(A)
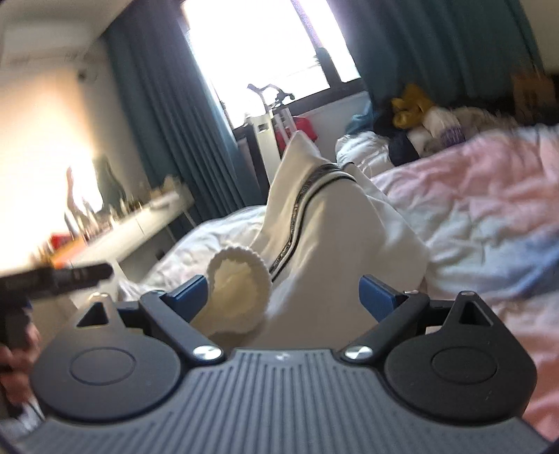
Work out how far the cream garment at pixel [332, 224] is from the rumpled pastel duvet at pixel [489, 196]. 31.2 cm.
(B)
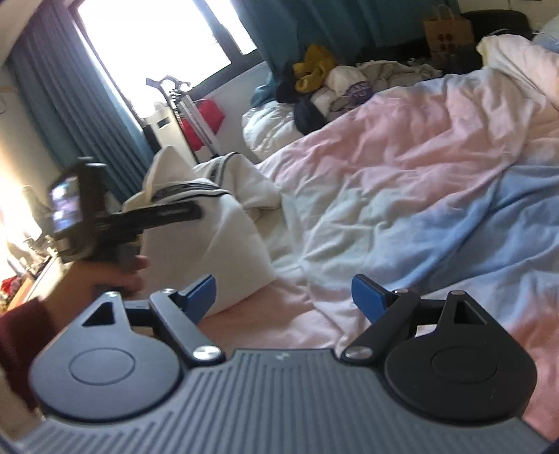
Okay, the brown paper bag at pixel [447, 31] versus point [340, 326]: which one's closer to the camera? Point [340, 326].
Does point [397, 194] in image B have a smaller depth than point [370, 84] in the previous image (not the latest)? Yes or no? Yes.
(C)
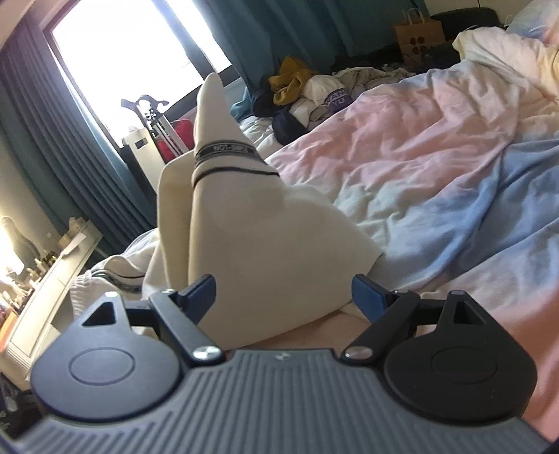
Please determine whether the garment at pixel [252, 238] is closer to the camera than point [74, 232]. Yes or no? Yes.
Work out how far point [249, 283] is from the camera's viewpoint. 21.3 cm.
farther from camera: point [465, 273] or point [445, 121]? Point [445, 121].
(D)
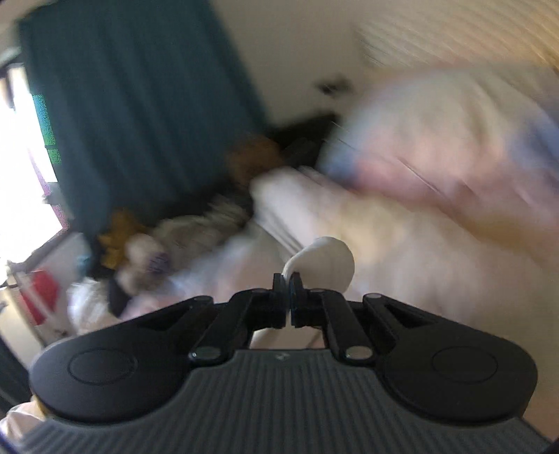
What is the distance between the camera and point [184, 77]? 139.2 cm.
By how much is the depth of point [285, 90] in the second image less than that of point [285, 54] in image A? 46.5 cm.
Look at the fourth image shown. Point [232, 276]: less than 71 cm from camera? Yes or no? Yes.
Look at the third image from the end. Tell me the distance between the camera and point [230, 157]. 47.3 cm.
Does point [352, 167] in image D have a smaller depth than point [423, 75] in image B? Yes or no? Yes.
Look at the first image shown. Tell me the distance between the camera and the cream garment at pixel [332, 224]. 27.4 cm.
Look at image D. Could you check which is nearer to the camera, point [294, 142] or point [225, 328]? Point [225, 328].
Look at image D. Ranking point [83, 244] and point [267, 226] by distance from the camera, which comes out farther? Point [83, 244].
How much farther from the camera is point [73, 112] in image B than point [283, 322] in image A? 108.9 cm.
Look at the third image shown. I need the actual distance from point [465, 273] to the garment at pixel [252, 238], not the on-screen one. 18.6 cm.
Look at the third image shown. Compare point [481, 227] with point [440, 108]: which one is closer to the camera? Point [481, 227].
